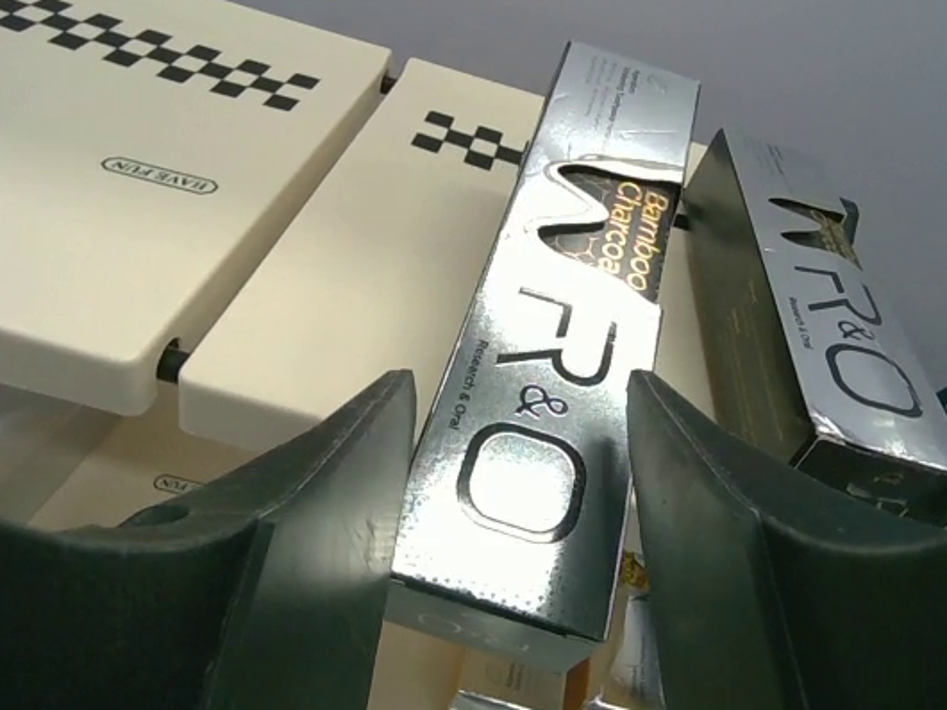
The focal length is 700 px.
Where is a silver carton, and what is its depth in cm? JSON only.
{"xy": [511, 533], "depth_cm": 13.3}
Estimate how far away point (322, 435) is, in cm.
10.5
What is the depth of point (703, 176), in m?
0.314
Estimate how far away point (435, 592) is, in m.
0.124
